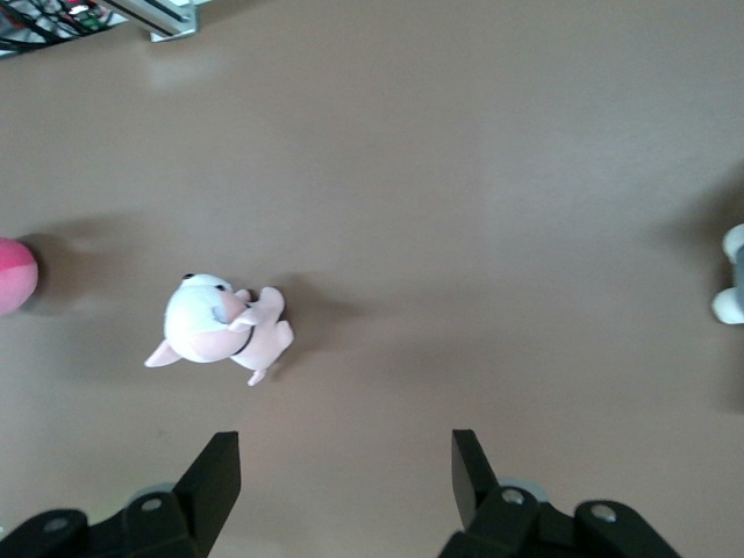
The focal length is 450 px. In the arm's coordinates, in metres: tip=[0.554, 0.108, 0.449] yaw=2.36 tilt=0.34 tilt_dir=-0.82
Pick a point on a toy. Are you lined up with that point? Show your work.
Toy: pixel (215, 324)
Spot straight below the gripper: (479, 291)
Offset right in the picture ≈ -0.293 m
Offset up in the picture ≈ -0.030 m
Picture right, in the arm's axes = (cos(yaw), sin(yaw)) = (cos(2.36), sin(2.36)) = (-0.710, 0.704)
Picture up, in the arm's axes = (-sin(yaw), cos(yaw)) = (-0.704, -0.710)
Move = offset right × picture right + offset up × picture up = -0.293 × (-0.710, 0.704) + (-0.030) × (-0.704, -0.710) = (0.229, -0.185) m
Target = tip + move = (0.554, 0.108) + (0.229, -0.185) = (0.783, -0.077) m
Length of the move = √(0.229² + (-0.185)²) = 0.294 m
Lined up (within 0.02 m)? 0.294 ≥ 0.02, so no
